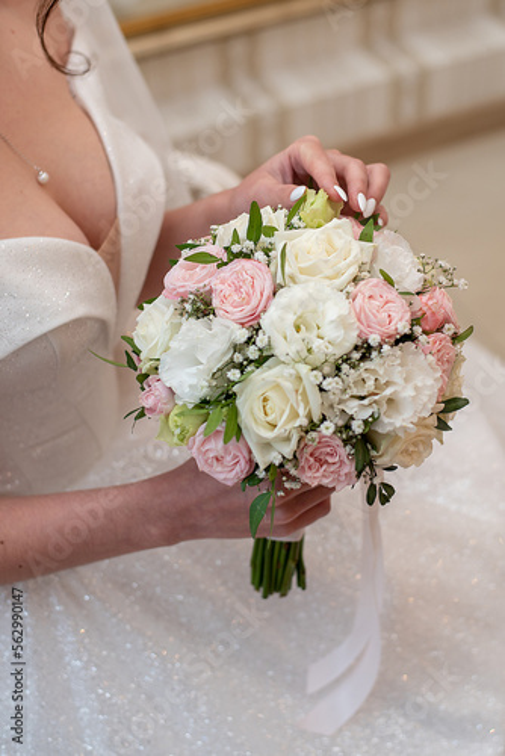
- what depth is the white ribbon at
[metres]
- 1.256 metres
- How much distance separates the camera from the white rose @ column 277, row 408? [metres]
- 0.977 metres
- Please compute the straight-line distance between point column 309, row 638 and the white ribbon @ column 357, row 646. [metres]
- 0.050 metres
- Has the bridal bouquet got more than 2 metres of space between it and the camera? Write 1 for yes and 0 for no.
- 0
